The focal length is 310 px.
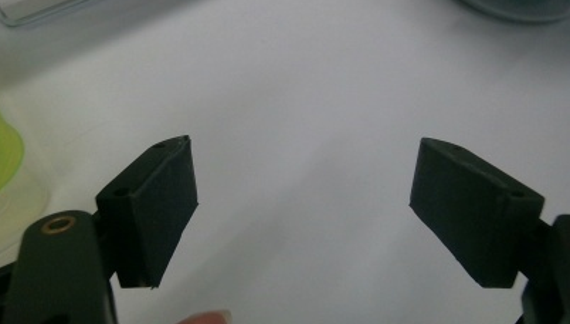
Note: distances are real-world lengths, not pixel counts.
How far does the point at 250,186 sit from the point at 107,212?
9.2 centimetres

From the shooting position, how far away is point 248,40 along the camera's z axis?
0.209 meters

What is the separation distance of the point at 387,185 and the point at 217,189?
0.091 meters

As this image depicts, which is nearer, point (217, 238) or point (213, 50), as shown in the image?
point (217, 238)

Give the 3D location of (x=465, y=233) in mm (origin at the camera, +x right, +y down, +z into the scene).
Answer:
(50, 20, 84)

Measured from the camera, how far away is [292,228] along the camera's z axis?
0.152 m

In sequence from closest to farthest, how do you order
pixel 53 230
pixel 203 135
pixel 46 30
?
pixel 53 230, pixel 203 135, pixel 46 30

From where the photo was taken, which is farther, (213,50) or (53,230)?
(213,50)

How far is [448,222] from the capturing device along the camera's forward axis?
91 mm

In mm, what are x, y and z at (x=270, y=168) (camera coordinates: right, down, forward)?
(-8, 3, 166)

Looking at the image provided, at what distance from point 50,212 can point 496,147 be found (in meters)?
0.245

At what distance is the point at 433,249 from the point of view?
0.152 m

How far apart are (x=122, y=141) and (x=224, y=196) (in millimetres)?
65

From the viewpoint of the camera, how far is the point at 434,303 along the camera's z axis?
0.461 feet

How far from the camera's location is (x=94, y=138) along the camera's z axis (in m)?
0.166

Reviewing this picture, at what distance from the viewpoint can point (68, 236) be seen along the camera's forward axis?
0.215 ft

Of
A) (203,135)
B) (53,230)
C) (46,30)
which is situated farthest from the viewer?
(46,30)

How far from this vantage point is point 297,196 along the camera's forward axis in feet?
0.524

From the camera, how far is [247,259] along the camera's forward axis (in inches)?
5.65

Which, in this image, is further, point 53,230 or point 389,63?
point 389,63

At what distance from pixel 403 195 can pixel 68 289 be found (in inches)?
5.92

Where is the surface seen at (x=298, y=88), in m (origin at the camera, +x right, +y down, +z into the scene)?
(0.008, -0.046, 0.193)

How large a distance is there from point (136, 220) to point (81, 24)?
197mm
